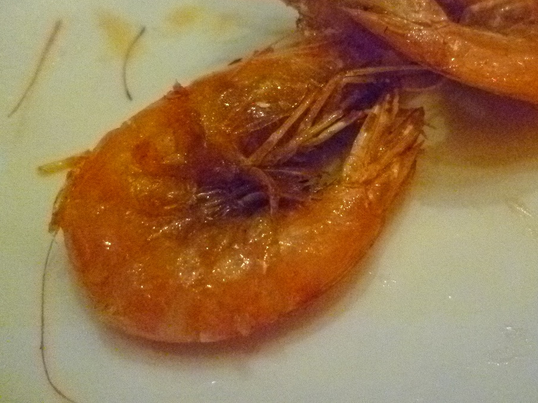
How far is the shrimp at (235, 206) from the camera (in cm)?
14.6
